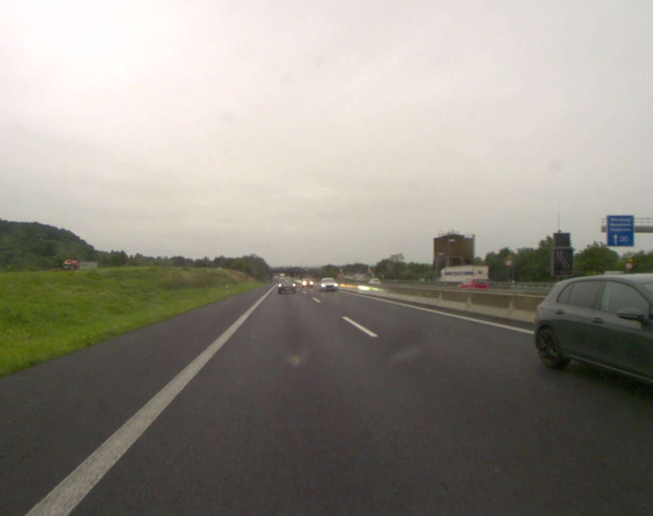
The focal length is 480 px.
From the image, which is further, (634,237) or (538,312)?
(634,237)

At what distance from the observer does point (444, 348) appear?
10.8 metres

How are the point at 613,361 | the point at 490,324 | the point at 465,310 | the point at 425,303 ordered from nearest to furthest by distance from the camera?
the point at 613,361
the point at 490,324
the point at 465,310
the point at 425,303

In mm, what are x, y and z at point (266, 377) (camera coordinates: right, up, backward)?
(-1059, -2025, -7846)

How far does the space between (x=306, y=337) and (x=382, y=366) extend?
473 centimetres

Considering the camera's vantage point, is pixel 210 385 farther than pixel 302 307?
No

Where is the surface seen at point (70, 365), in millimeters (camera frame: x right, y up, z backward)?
(-5295, -2197, -9161)

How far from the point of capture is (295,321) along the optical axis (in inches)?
692

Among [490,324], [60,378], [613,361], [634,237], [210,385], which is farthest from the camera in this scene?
[634,237]

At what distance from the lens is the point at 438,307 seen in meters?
22.3

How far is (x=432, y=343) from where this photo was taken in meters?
11.6

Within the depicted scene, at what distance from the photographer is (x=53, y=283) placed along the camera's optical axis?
26.8 metres

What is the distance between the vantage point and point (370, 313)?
20.5m

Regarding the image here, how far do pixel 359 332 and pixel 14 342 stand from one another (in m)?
9.95

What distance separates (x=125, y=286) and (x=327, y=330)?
22.7 m

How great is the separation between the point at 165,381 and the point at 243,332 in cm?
679

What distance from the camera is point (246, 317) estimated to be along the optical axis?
1941 centimetres

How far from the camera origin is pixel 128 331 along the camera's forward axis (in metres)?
14.8

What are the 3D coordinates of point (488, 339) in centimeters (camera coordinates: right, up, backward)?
(395, -206, -1230)

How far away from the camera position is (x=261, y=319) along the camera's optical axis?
1868cm

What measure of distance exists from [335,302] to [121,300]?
1250cm

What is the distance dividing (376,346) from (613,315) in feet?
15.8

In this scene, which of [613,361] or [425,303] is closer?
[613,361]
